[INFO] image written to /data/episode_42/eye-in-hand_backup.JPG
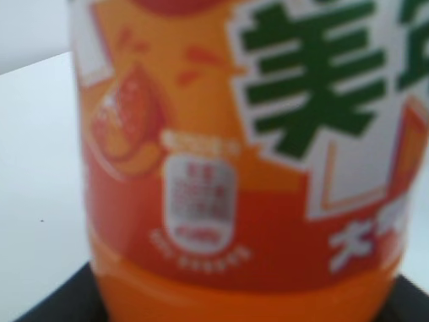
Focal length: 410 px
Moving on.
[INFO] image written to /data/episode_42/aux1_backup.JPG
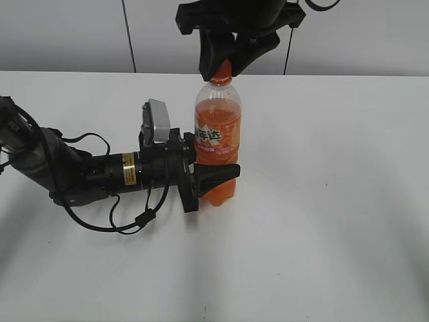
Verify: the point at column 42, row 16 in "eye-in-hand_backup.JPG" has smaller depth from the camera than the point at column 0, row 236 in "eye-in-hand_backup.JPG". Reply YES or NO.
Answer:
NO
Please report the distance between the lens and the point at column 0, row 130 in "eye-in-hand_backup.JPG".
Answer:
It's about 32.2 centimeters away.
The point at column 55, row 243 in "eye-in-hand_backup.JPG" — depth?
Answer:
Roughly 21.5 centimeters.
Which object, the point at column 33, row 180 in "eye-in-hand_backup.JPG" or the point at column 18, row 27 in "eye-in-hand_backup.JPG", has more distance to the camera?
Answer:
Farther: the point at column 18, row 27 in "eye-in-hand_backup.JPG"
